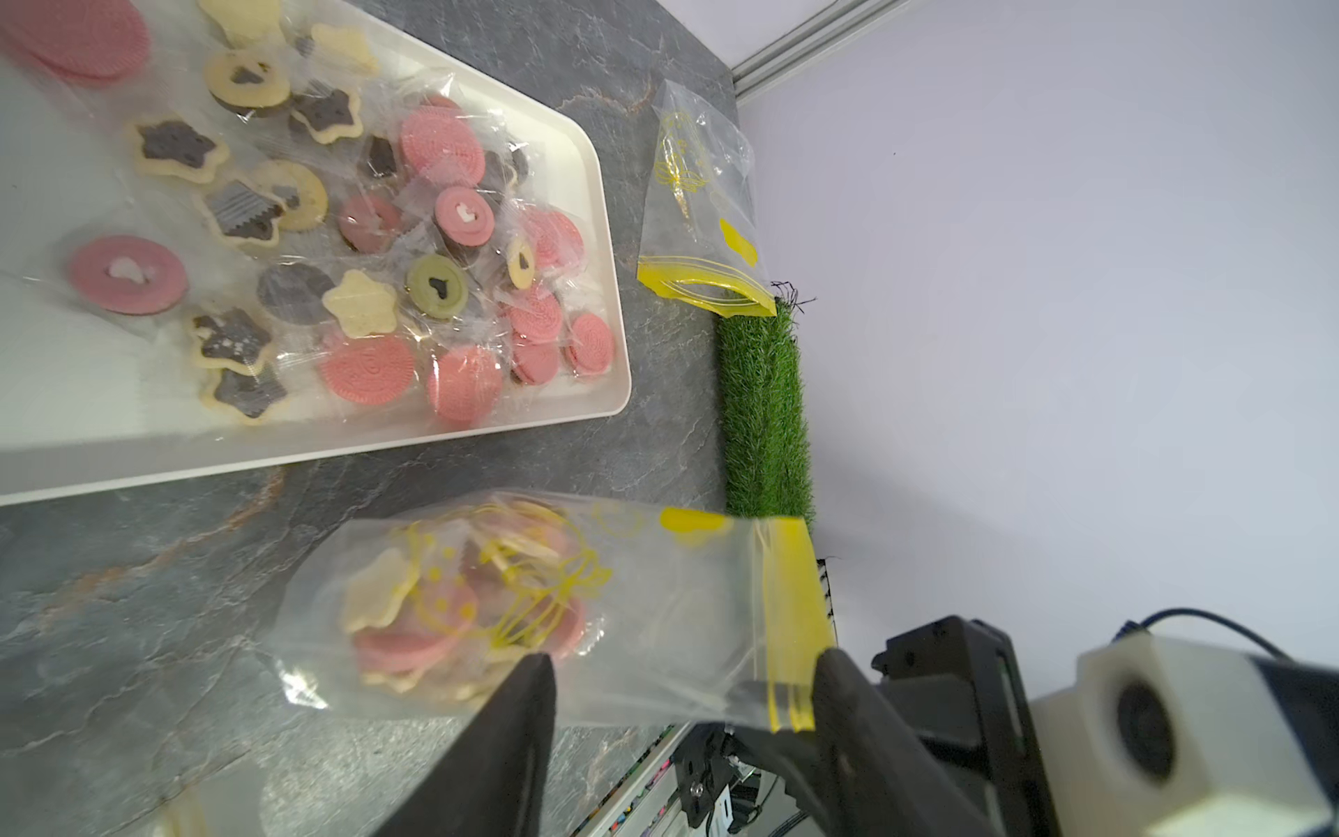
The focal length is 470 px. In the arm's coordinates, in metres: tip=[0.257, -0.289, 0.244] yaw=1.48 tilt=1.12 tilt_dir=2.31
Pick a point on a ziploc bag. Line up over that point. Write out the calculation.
Ziploc bag: pixel (699, 266)
Where the gripper would land: (303, 605)
Offset right in the image ≈ 0.259 m
Offset up in the image ≈ 0.271 m
Image right, in the arm's axes = (cos(yaw), sin(yaw)) = (cos(1.48), sin(1.48)) = (0.091, 0.996)
Image up, in the arm's axes = (-sin(yaw), cos(yaw)) = (-0.996, 0.091)
Move = offset right * image right + offset up * image up = 0.259 * (0.091, 0.996) + 0.271 * (-0.996, 0.091) = (-0.246, 0.283) m
New position = tip + move = (0.257, -0.289) + (-0.246, 0.283) = (0.011, -0.006) m
Distance to move = sqrt((-0.246)^2 + 0.283^2) = 0.375 m
Already lined up (within 0.02 m)? 0.375 >= 0.02, so no
